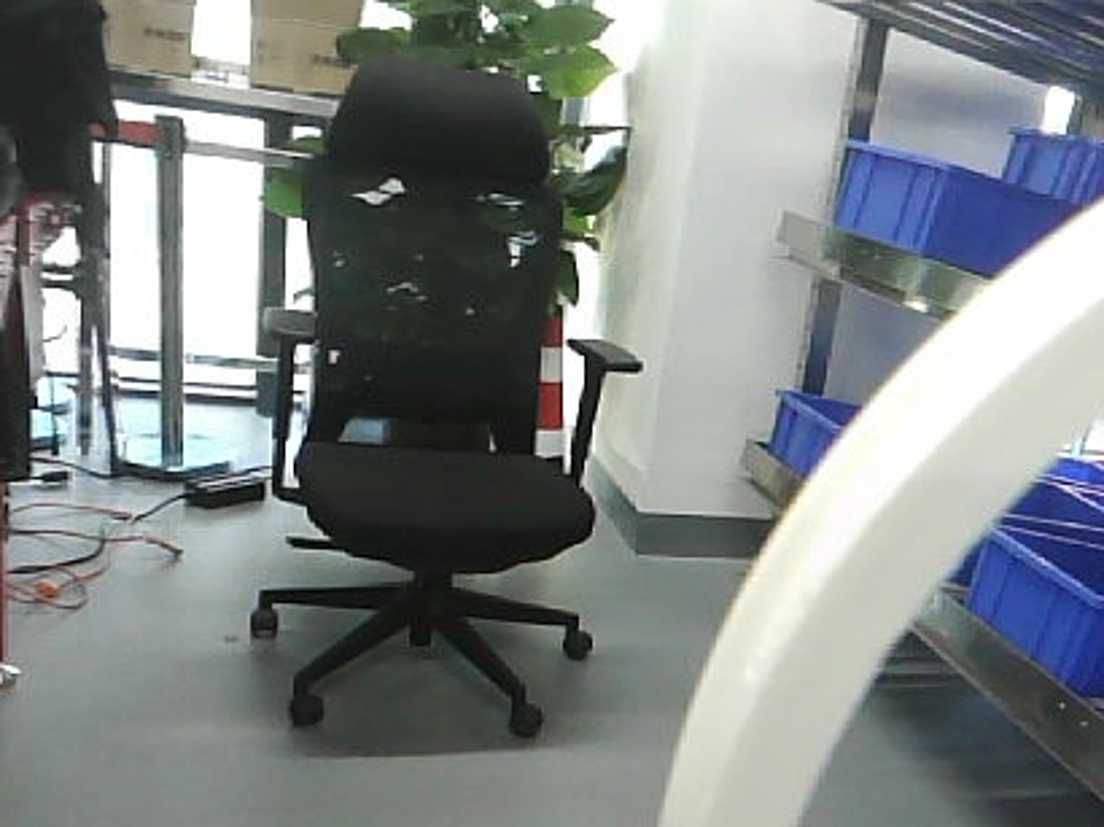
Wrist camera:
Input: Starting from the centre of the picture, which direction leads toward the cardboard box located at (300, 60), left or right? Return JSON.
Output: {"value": "left"}
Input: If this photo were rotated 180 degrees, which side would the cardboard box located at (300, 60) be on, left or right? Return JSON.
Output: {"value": "right"}
